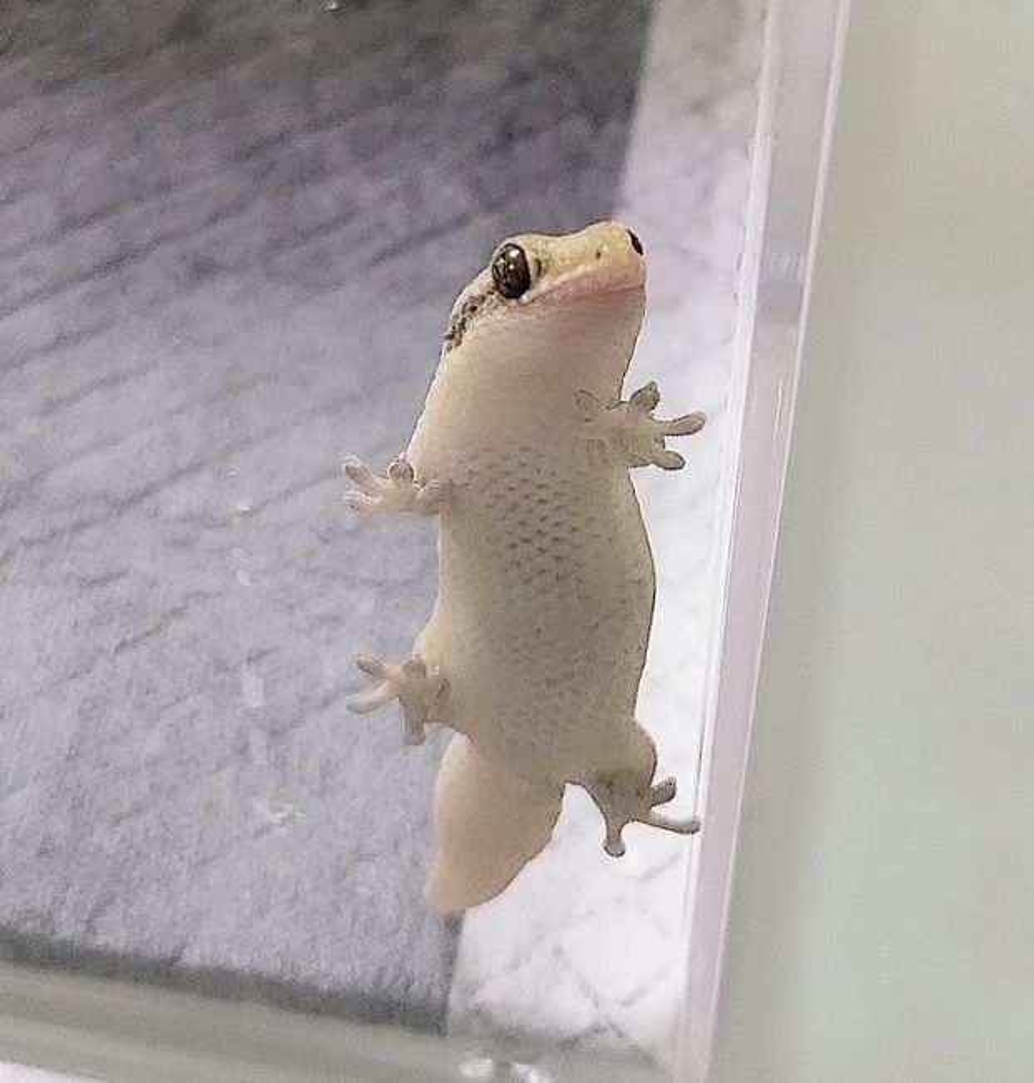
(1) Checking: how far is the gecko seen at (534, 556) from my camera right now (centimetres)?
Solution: Depth: 21.9 centimetres.
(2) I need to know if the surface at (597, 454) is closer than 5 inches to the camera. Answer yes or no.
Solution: no
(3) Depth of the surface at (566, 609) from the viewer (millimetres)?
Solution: Depth: 222 millimetres.
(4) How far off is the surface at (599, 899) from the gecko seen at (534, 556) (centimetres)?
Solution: It comes to 8.3 centimetres.
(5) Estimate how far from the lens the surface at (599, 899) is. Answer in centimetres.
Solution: Somewhere near 29.1 centimetres.
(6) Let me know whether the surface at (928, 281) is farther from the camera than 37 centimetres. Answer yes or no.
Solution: no
